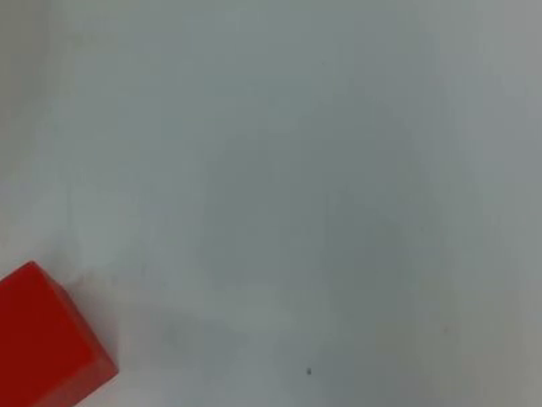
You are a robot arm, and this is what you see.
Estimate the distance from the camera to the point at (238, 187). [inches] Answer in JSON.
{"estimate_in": 15.5}
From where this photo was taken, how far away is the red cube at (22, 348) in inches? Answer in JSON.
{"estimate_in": 12.5}
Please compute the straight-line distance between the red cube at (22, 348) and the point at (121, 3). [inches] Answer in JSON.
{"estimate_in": 7.7}
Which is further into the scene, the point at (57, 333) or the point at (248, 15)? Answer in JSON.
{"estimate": "point at (248, 15)"}
